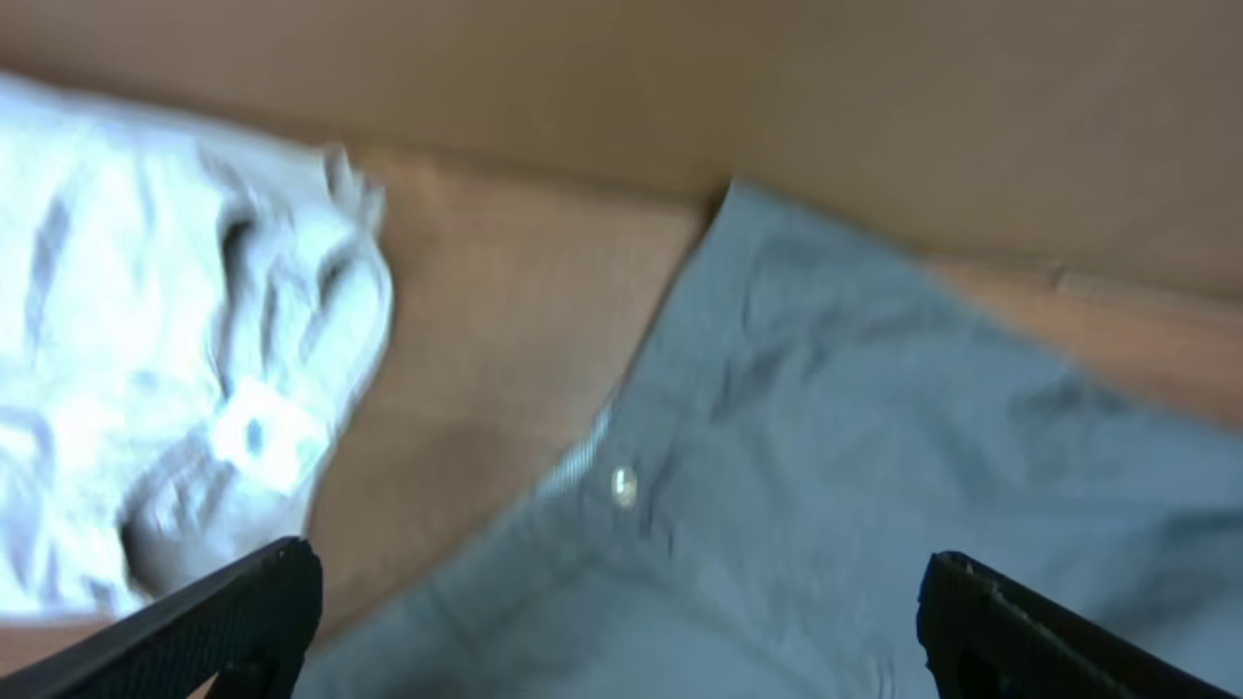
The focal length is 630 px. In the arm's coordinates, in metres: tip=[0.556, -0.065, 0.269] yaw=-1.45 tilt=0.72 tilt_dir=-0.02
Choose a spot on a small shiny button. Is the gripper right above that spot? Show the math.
Small shiny button: pixel (622, 484)
Spot straight below the gripper: (562, 531)
Offset right in the picture ≈ 0.035 m
Offset up in the picture ≈ 0.027 m
Picture right, in the arm's axes = (cos(yaw), sin(yaw)) = (cos(-1.45), sin(-1.45)) = (0.121, -0.993)
Picture up, in the arm's axes = (-sin(yaw), cos(yaw)) = (0.993, 0.121)
Move = offset right × picture right + offset up × picture up = 0.035 × (0.121, -0.993) + 0.027 × (0.993, 0.121) = (0.031, -0.031) m
Target = tip + move = (0.556, -0.065) + (0.031, -0.031) = (0.587, -0.096) m
Length of the move = √(0.031² + (-0.031)²) = 0.044 m
Lined up (within 0.02 m)? 0.044 ≥ 0.02, so no
